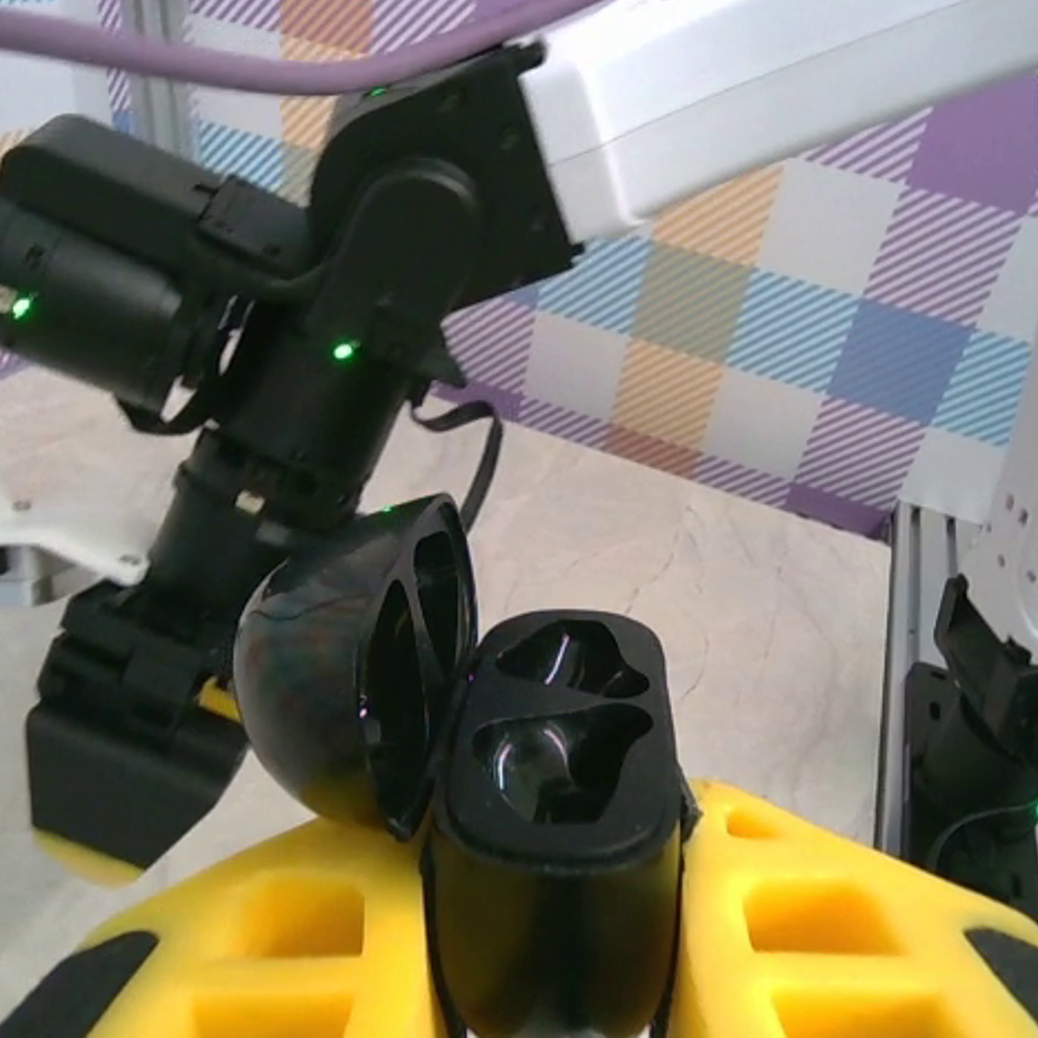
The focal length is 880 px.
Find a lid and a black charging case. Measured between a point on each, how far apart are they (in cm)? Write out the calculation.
Lid: pixel (345, 679), depth: about 6.3 cm
Black charging case: pixel (561, 825), depth: about 6.4 cm
Gap in the image plane: about 1.9 cm
Depth gap = 6.4 - 6.3 = 0.1 cm
Distance = sqrt(gap in the image plane^2 + depth gap^2) = sqrt(1.9^2 + 0.1^2) = 1.9 cm
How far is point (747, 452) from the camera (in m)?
0.786
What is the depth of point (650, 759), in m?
0.072
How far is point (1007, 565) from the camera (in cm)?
38.7
